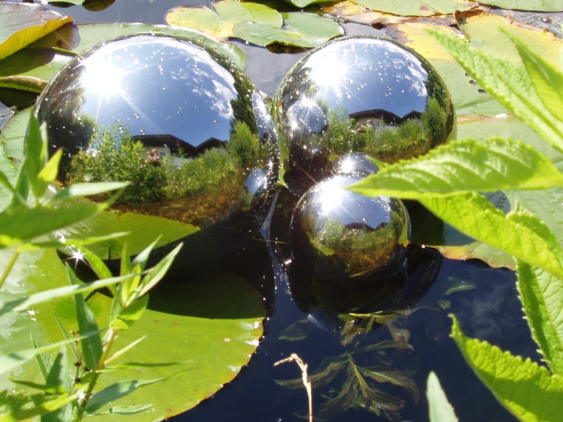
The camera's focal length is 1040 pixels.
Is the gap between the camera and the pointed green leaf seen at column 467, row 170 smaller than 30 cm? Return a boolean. false
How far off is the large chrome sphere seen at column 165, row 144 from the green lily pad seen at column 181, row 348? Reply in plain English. approx 20.3 cm
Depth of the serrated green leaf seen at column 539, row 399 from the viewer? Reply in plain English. Close to 52.3 cm.
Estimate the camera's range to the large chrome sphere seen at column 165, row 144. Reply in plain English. That's 101.7 cm.
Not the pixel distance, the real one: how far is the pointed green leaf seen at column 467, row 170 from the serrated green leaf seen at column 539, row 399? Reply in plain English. approx 12.8 cm
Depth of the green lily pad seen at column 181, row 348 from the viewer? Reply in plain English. About 95.5 cm.
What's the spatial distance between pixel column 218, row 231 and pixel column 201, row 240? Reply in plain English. Estimated: 2.4 cm.
